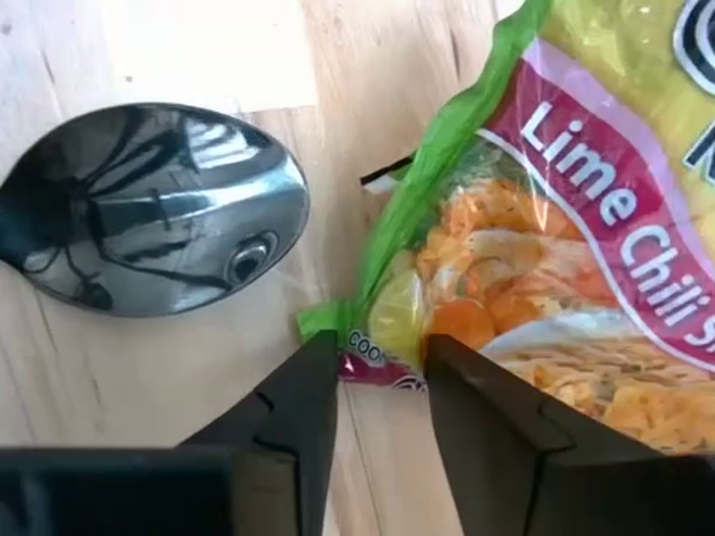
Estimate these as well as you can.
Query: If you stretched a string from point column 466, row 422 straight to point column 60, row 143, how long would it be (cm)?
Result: About 8.4 cm.
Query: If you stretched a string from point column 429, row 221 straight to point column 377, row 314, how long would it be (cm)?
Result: About 2.2 cm.
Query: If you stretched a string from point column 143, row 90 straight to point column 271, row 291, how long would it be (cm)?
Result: About 5.0 cm.
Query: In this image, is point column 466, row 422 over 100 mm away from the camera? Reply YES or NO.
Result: NO.
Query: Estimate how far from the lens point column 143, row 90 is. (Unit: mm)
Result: About 97 mm.
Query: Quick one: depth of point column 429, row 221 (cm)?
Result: About 9.8 cm.
